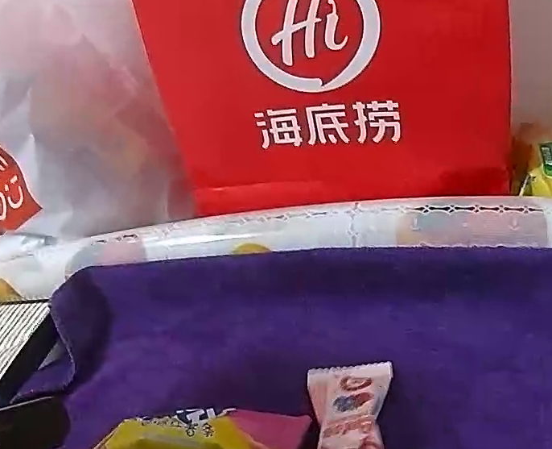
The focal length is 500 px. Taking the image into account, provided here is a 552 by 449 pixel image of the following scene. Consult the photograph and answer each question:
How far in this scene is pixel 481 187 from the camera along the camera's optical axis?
287mm

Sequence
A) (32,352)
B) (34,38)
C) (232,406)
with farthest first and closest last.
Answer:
(34,38) > (32,352) > (232,406)

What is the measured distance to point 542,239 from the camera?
0.236 metres

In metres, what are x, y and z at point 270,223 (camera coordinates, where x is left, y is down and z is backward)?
(0.003, -0.001, -0.297)

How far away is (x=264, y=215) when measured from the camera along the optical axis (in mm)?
303

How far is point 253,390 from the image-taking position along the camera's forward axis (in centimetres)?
24.2

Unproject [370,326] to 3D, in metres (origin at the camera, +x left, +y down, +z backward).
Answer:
(-0.050, 0.054, -0.257)

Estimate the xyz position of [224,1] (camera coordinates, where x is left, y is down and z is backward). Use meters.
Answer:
(0.037, -0.139, -0.285)

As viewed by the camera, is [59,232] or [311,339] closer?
[311,339]

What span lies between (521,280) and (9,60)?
36.8 cm

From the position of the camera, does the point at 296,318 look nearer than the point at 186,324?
Yes

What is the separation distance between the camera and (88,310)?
319 mm

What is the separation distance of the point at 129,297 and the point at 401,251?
7.16 inches

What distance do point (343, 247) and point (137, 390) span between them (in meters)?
0.142

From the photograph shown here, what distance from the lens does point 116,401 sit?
262mm

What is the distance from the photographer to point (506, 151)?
0.275 metres

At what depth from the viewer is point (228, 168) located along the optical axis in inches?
13.86

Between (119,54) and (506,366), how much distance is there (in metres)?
0.382

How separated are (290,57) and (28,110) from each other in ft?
0.627

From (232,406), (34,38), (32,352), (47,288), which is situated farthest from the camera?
(47,288)

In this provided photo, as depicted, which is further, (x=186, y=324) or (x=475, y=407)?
(x=186, y=324)

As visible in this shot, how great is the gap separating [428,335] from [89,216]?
26.9cm

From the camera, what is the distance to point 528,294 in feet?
0.750
